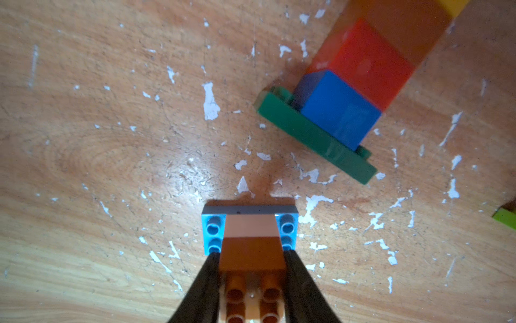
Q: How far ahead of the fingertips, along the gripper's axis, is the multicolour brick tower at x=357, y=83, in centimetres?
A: Approx. 0.8 centimetres.
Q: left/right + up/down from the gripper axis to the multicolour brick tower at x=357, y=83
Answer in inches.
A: Right 1.5 inches, then up 3.2 inches.
